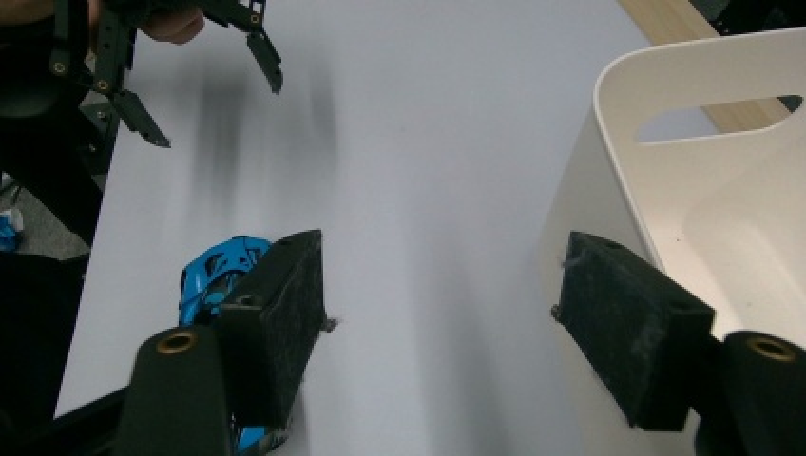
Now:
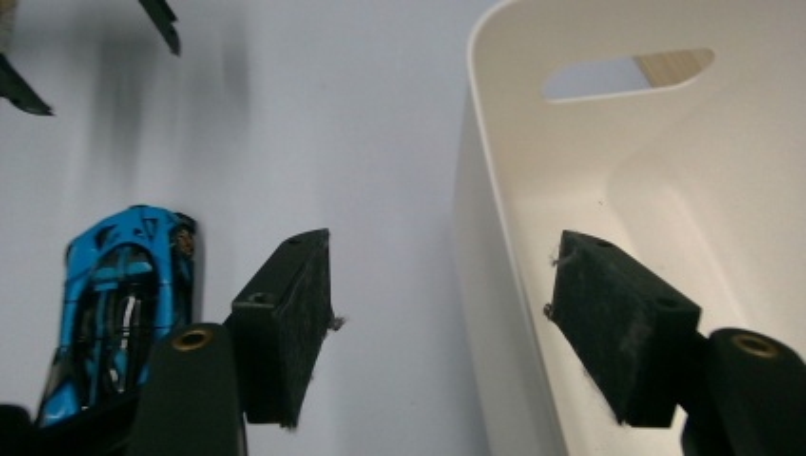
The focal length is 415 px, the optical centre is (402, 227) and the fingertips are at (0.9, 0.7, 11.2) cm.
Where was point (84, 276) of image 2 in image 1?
[197, 300]
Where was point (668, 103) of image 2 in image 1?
[752, 146]
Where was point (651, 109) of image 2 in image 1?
[735, 151]
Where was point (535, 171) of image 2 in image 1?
[614, 207]
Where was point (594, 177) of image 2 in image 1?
[672, 215]
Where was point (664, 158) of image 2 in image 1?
[745, 198]
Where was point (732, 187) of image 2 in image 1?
out of view
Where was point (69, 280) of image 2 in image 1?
[184, 303]
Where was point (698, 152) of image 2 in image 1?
[783, 193]
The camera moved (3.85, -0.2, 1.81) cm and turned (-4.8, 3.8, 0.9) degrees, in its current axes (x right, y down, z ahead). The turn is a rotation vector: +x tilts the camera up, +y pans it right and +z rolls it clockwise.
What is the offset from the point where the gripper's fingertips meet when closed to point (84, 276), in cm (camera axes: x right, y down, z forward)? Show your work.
Same point in image 1: (197, 300)
Lens distortion: small
Without the rotation = (197, 300) rotated by (4.8, -3.8, -0.9) degrees = (165, 270)
Disparity in x = 165 - 84 = 81 px
Pixels from centre = 165 - 402 = -237 px
Depth = (focal length × move right - pixels from centre × move ahead) / disparity = (415 × 3.85 - (-237) × 1.81) / 81 = (1597.75 - (-428.97)) / 81 = 2026.72 / 81 = 25.0 cm
Right of the camera ≈ -19.4 cm
Down from the camera ≈ 3.0 cm
From the fingertips = (right, down, depth) - fingertips = (-19.4, 3.0, 25.0) - (0.9, 0.7, 11.2) = (-20.3, 2.3, 13.8) cm
Between the fingers? no
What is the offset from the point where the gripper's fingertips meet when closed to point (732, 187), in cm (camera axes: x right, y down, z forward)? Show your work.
Same point in image 1: out of view, so can't triangulate
Depth by eye ≈ 23.9 cm
Right of the camera ≈ 19.3 cm
Down from the camera ≈ -2.4 cm
From the fingertips = (right, down, depth) - fingertips = (19.3, -2.4, 23.9) - (0.9, 0.7, 11.2) = (18.4, -3.1, 12.7) cm
Between the fingers? no
